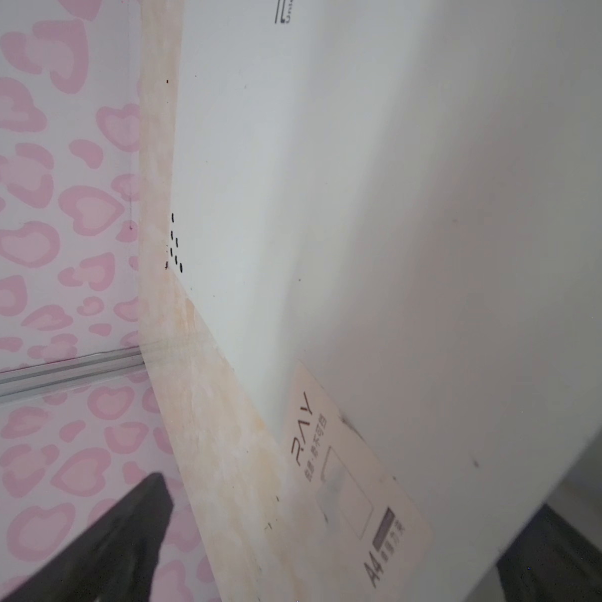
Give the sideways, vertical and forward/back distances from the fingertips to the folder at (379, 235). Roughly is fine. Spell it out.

Two centimetres to the right, six centimetres up, four centimetres forward

